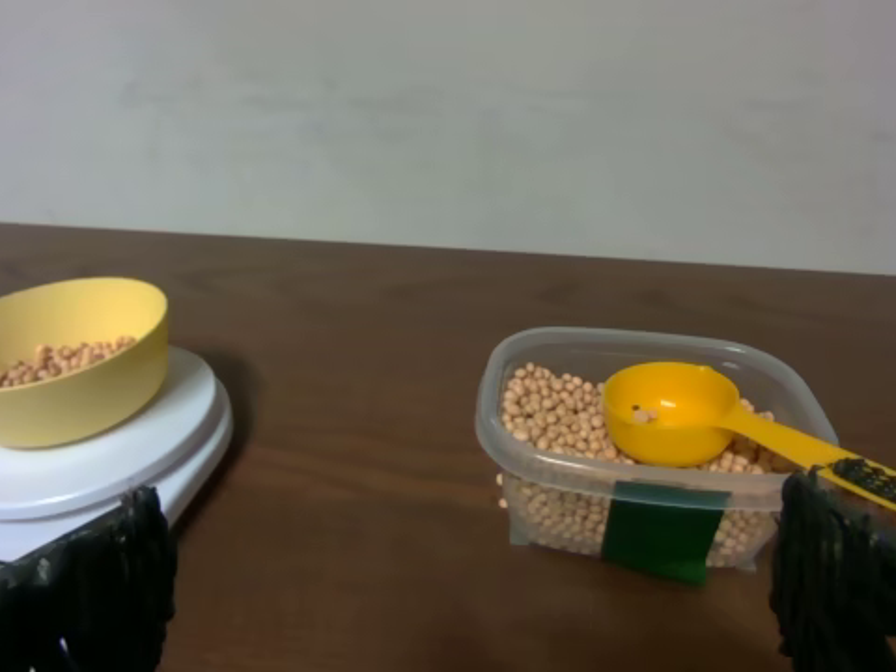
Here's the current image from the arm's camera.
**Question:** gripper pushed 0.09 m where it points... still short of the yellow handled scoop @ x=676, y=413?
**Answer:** yes

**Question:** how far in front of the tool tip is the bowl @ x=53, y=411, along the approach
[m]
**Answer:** about 0.166 m

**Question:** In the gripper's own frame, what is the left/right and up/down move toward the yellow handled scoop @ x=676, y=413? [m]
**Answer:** right: 0.109 m and down: 0.095 m

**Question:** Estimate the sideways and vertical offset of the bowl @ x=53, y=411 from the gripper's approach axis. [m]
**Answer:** left: 0.191 m and down: 0.078 m

